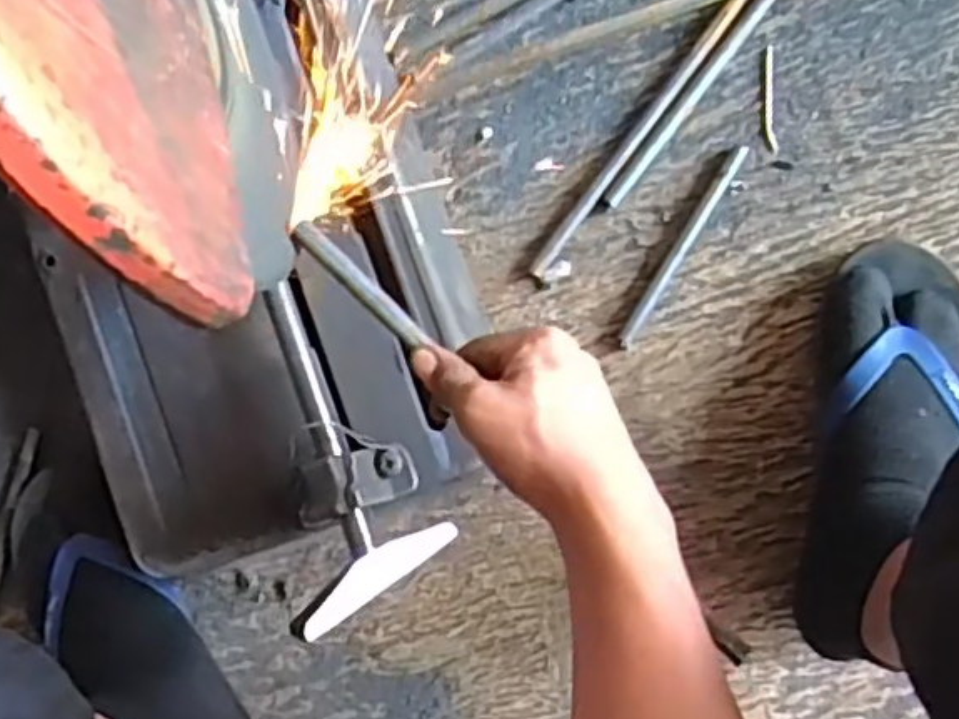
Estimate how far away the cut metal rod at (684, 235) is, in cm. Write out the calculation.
Edges: (744, 145), (620, 348)
Real span ≈ 16.1 cm
Apparent span = √((744 - 620)² + (348 - 145)²) = 238 px
Focal length ≈ 960 px
Depth = focal length × real span / apparent span = 960 × 16.1 / 238 = 64.9 cm
